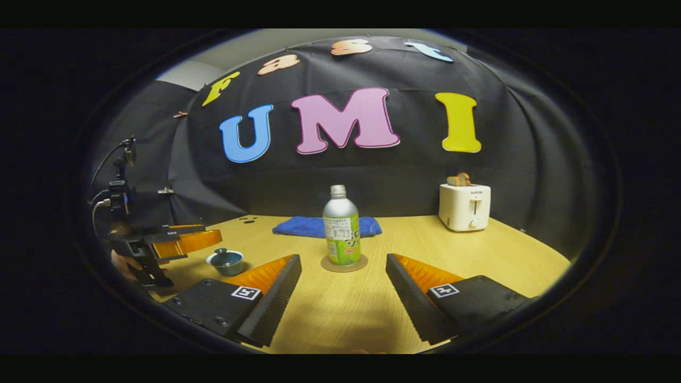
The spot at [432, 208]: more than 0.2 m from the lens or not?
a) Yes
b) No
a
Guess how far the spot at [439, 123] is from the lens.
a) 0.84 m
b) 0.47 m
b
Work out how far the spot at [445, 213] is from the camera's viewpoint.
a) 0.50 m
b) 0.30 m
a
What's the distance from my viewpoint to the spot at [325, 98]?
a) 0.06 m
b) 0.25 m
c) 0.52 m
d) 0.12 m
c
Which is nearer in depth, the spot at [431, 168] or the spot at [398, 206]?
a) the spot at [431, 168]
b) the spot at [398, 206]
a
